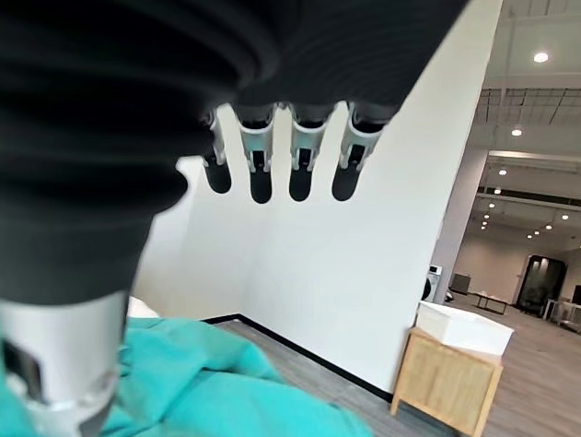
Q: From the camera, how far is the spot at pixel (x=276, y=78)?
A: Somewhere near 2.8 inches.
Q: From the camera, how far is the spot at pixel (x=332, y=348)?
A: Somewhere near 66.6 inches.
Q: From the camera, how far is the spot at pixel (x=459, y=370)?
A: Somewhere near 44.4 inches.
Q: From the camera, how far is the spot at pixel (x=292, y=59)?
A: Somewhere near 2.6 inches.
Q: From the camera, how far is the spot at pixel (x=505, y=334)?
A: Somewhere near 43.9 inches.
